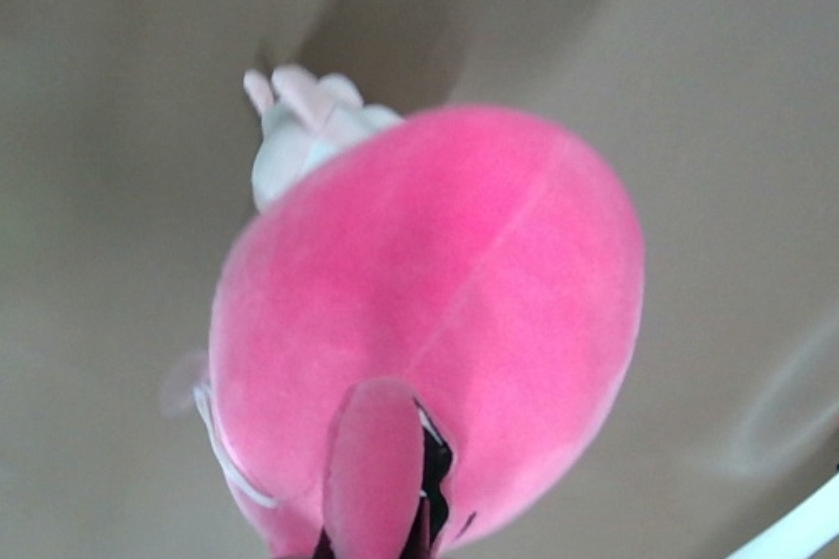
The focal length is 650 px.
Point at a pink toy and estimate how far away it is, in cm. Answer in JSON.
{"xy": [450, 267], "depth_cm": 20.6}
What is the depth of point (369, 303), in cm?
19.8
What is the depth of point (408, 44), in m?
0.508
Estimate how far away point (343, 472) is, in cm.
14.9
